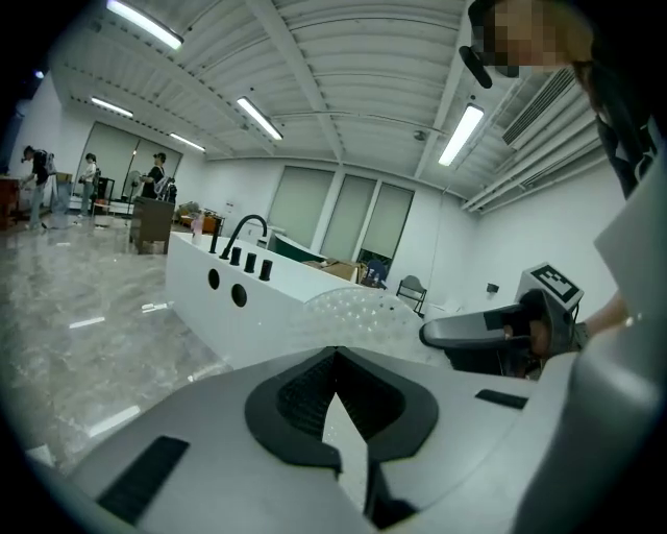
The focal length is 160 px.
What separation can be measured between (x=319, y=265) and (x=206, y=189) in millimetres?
5704

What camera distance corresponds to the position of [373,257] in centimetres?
353.7

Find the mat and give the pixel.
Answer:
(353, 313)

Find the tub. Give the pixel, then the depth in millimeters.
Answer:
(233, 297), 671 millimeters

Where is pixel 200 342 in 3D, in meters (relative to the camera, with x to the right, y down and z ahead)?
(-0.856, 0.481, 0.784)

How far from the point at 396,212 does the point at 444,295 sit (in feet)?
7.021

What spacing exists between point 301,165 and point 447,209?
3744 millimetres

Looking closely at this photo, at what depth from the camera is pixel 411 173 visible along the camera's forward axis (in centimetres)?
286.0

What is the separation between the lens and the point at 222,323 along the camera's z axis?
0.715 meters

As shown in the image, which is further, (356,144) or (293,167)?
(293,167)

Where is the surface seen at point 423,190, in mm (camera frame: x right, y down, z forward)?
(2013, -1741, 3020)

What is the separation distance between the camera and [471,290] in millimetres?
2455

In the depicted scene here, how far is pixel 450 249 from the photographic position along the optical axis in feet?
9.598

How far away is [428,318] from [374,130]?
3.379m

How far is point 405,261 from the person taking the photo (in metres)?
3.230

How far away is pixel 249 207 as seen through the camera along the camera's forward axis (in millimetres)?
4074

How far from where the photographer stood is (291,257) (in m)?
3.151

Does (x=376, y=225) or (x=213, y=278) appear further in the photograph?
(x=376, y=225)
